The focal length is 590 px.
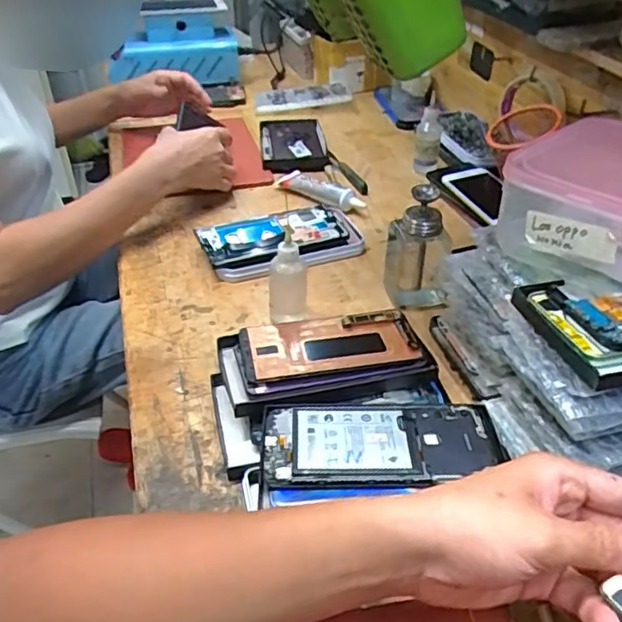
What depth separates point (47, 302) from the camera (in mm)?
805

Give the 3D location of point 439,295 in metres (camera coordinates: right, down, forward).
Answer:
(0.135, -0.017, 0.620)

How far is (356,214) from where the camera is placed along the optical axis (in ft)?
2.465

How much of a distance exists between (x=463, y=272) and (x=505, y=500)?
22.7 cm

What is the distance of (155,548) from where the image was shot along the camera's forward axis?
32.9 centimetres

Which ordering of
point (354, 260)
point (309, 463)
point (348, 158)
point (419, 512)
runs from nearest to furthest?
1. point (419, 512)
2. point (309, 463)
3. point (354, 260)
4. point (348, 158)

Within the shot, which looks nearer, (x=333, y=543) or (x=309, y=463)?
(x=333, y=543)

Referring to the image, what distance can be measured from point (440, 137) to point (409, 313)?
0.325 m

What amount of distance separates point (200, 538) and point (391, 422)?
0.563 feet

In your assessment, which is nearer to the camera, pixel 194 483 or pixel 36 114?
pixel 194 483

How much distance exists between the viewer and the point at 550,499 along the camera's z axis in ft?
1.042

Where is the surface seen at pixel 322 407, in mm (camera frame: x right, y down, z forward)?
(9, 75, 460)

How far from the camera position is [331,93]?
98.9cm

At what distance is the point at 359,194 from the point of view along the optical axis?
77.4 cm

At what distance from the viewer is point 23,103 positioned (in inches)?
28.98

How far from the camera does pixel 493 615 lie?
362 millimetres

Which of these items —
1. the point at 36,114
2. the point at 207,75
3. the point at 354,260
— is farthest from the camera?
the point at 207,75

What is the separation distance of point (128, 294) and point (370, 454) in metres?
0.323

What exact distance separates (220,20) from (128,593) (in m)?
0.956

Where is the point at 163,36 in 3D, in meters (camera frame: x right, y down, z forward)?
(-0.250, -0.464, 0.999)

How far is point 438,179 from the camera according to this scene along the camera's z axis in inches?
30.42

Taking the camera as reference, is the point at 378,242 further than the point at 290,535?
Yes

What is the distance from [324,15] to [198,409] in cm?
33.8
